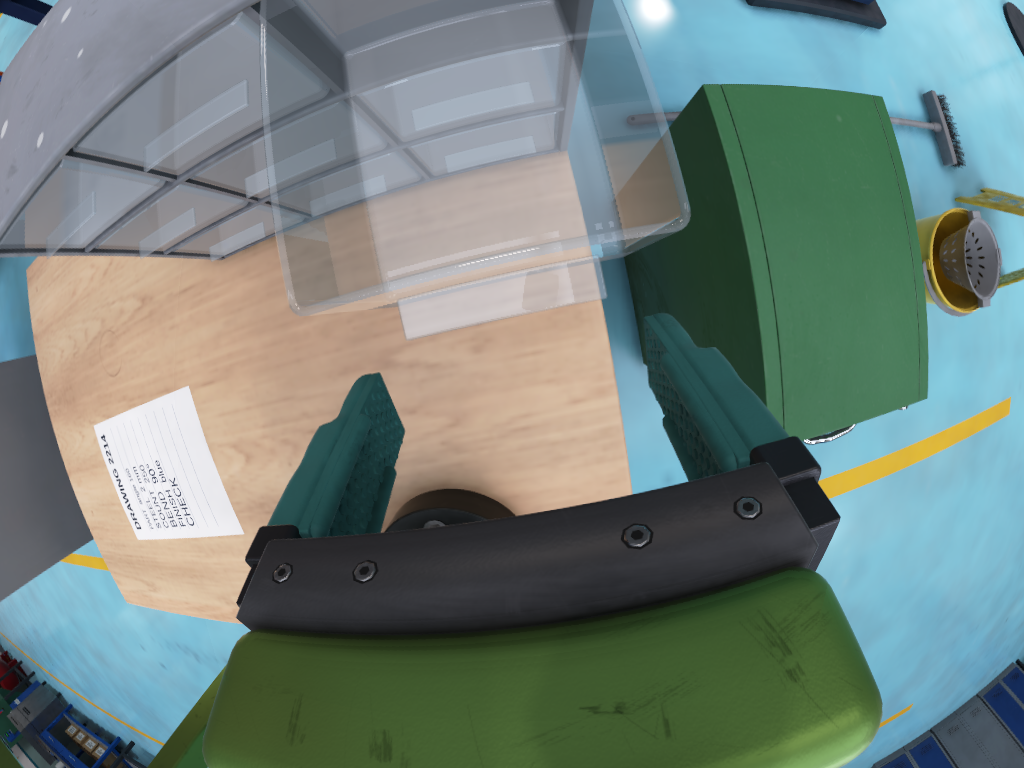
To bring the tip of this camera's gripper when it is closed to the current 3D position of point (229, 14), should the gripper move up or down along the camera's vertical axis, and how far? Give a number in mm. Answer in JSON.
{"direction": "up", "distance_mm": 133}

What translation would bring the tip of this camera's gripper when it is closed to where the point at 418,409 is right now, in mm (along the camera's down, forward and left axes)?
(28, 271, 95)

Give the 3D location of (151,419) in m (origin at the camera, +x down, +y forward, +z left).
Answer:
(0.050, 0.457, 0.510)

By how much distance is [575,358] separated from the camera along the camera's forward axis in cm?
40.4

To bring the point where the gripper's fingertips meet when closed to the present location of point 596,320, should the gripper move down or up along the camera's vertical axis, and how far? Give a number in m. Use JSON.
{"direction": "up", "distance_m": 0.057}

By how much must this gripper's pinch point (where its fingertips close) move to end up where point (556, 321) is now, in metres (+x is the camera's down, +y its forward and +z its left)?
(-0.056, 0.245, -0.040)

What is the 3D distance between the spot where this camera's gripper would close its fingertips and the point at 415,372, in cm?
28.1

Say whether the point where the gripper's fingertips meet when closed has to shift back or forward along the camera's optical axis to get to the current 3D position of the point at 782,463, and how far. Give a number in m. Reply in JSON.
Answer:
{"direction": "back", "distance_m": 0.083}

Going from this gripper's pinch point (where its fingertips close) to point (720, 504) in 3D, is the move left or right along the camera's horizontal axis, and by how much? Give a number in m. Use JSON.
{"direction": "right", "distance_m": 0.030}

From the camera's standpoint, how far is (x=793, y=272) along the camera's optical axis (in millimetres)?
371

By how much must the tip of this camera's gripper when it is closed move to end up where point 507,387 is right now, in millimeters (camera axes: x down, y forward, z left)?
(6, 261, 6)

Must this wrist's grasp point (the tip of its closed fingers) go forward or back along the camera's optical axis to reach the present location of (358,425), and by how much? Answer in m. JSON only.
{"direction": "back", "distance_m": 0.030}

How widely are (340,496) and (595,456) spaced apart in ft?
1.144

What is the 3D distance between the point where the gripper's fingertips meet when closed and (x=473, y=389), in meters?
0.266

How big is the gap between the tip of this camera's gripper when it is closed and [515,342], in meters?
0.254

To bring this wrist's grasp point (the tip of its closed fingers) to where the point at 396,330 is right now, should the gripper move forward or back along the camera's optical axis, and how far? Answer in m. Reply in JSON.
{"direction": "forward", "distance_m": 0.257}

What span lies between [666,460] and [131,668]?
11.357ft

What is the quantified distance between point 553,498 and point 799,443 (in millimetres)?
377

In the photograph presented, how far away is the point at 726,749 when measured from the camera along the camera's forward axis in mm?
29

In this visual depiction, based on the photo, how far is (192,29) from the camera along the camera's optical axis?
8.8 cm
